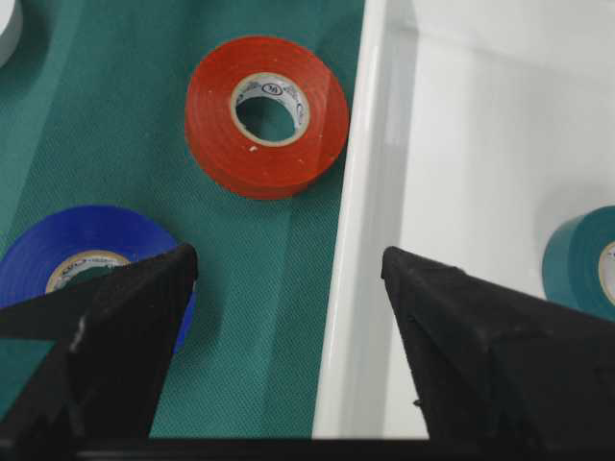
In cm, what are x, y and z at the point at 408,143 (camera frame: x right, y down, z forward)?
(5.3, -4.8, 31.5)

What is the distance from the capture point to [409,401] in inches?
10.95

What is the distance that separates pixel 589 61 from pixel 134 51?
24.7cm

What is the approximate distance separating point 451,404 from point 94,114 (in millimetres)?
220

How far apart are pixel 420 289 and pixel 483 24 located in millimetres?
259

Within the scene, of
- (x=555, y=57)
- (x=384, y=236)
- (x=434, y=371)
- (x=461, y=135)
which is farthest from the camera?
(x=555, y=57)

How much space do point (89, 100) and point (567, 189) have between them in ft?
0.802

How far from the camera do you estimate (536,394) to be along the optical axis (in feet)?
0.258

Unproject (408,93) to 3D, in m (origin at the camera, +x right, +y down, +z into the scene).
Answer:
(0.054, -0.076, 0.323)

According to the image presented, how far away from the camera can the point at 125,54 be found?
0.292m

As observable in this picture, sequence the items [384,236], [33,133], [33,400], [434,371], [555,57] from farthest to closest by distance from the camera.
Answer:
[555,57] → [384,236] → [33,133] → [434,371] → [33,400]

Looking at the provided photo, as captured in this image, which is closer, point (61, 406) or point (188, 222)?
point (61, 406)

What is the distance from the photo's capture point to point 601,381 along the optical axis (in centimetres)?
7.9

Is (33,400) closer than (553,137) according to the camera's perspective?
Yes

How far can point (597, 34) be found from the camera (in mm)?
334

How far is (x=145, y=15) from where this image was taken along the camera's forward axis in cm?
29.9

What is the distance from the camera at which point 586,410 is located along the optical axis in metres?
0.078

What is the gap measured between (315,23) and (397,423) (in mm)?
201

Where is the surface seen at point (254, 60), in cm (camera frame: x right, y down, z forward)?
(-2.3, -8.2, 28.5)

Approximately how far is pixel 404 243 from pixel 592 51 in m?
0.161

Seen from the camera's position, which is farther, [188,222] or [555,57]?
[555,57]

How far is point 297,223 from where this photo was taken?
0.290m

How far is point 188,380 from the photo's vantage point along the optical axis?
259mm
